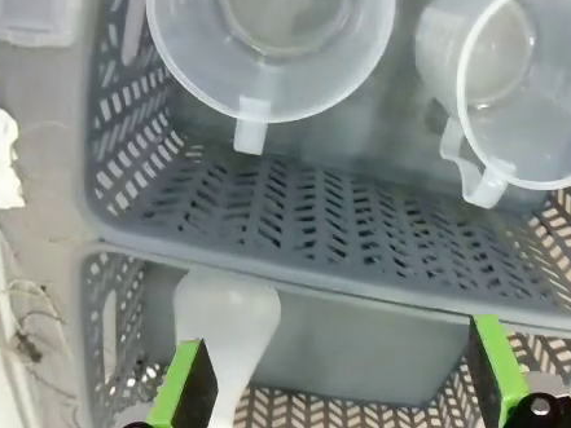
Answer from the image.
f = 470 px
The range from the camera to the point at x=422, y=304 is 21.4 centimetres.
The depth of the point at x=188, y=36 is 19.6 centimetres.
The point at x=159, y=34 is at a depth of 17.2 centimetres.
Between the point at x=330, y=160 and the point at x=0, y=32, the more distant from the lens is the point at x=0, y=32.
Of the point at x=3, y=321 and the point at x=506, y=75, the one in front from the camera's view is the point at x=506, y=75.
